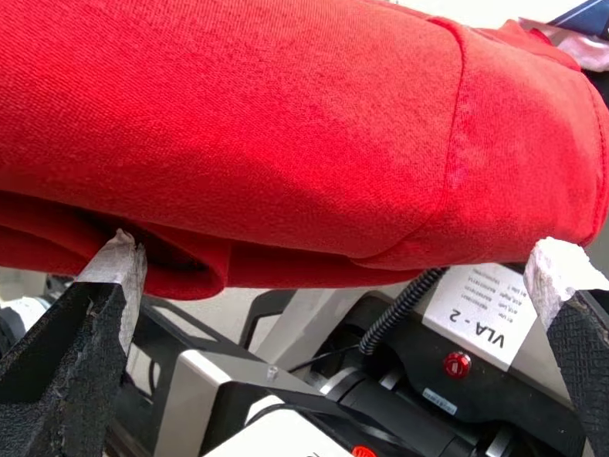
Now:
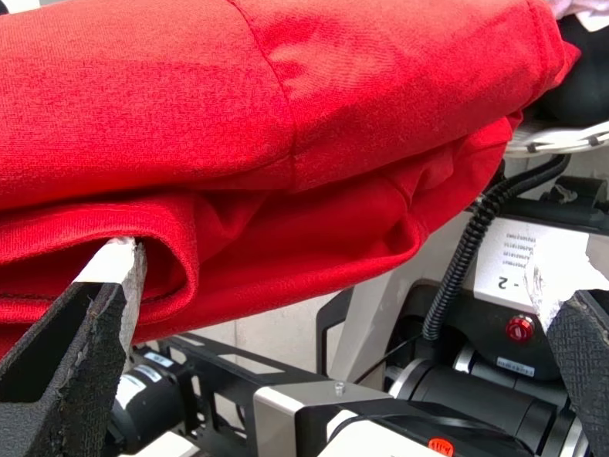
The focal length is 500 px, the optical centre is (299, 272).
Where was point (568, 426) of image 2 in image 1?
out of view
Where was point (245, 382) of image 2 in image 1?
[173, 340]
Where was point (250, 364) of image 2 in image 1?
[183, 324]
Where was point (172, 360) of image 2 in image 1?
hidden
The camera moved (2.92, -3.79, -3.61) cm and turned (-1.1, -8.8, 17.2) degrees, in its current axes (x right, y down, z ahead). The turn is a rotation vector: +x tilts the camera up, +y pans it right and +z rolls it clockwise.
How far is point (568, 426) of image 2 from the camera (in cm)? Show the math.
Match in image 1: out of view, so can't triangulate
Depth ≈ 45.5 cm
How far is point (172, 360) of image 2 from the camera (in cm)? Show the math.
Match in image 1: hidden, so can't triangulate
Depth ≈ 56.2 cm
